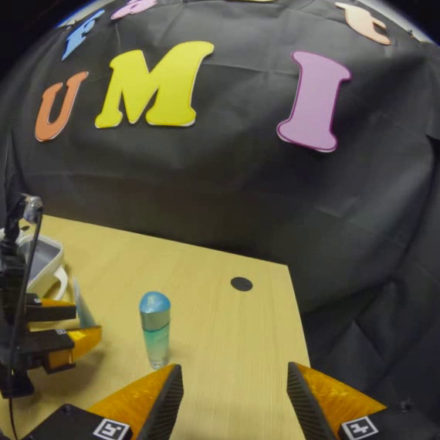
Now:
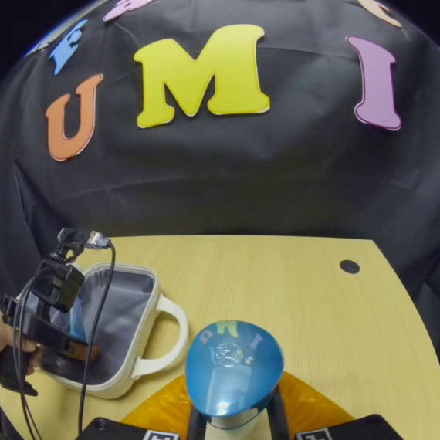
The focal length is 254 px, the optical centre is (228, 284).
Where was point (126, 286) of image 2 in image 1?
[36, 259]
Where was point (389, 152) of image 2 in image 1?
[319, 175]
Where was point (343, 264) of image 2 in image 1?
[235, 280]
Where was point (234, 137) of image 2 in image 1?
[164, 145]
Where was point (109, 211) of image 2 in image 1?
[61, 193]
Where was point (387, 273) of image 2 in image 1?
[284, 298]
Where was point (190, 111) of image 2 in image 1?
[132, 119]
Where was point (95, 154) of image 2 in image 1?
[63, 141]
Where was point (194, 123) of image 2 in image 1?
[134, 129]
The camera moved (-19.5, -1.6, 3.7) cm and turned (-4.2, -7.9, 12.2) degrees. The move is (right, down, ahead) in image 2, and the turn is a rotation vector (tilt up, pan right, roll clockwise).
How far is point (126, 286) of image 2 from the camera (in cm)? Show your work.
In image 1: (36, 259)
Lens distortion: too large to triangulate
Depth by eye: about 51.3 cm
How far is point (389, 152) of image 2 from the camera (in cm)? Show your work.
In image 1: (319, 175)
Lens distortion: too large to triangulate
Depth by eye: about 49.2 cm
